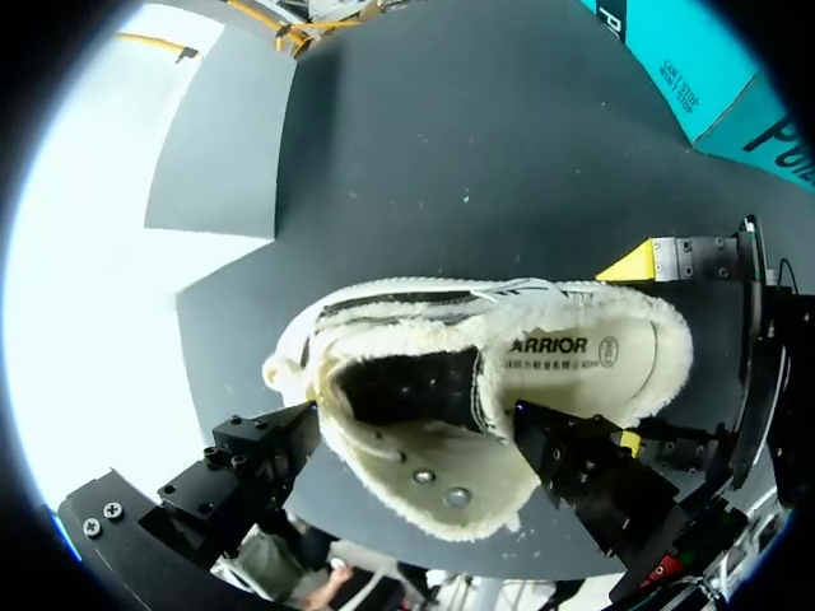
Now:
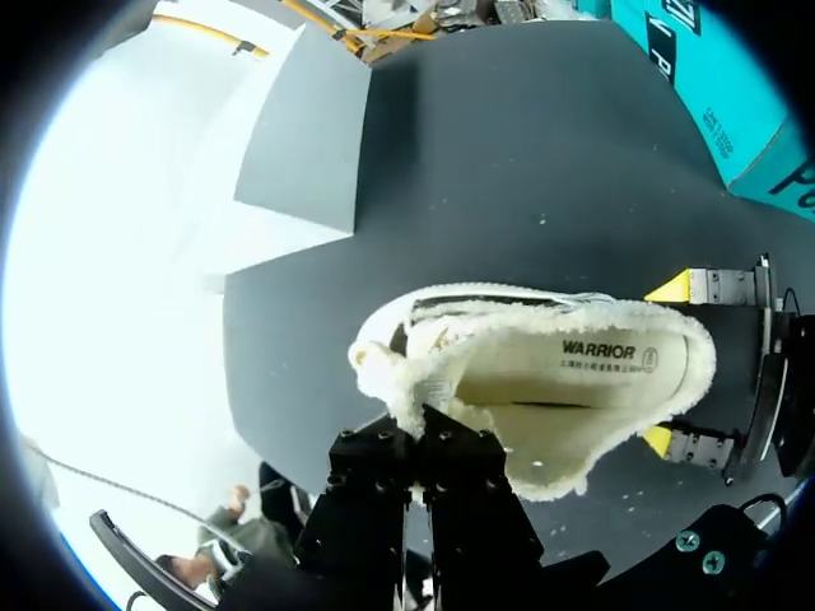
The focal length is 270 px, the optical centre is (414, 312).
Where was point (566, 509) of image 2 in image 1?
[536, 510]
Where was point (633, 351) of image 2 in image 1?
[585, 344]
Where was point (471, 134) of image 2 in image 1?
[391, 114]
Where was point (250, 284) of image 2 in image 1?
[196, 300]
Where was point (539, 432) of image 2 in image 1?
[477, 448]
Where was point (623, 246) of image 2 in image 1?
[570, 218]
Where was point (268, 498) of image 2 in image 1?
hidden
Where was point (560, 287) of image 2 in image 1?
[497, 272]
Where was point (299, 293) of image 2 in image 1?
[237, 305]
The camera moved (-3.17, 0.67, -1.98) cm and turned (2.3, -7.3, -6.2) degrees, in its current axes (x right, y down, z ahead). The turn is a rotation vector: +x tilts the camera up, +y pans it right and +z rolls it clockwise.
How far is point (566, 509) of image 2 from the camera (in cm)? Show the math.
Same point in image 1: (536, 510)
Lens distortion: too large to triangulate
Estimated depth: about 16.0 cm
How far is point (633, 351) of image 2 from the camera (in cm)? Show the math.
Same point in image 1: (585, 344)
Lens distortion: too large to triangulate
Estimated depth: about 12.1 cm
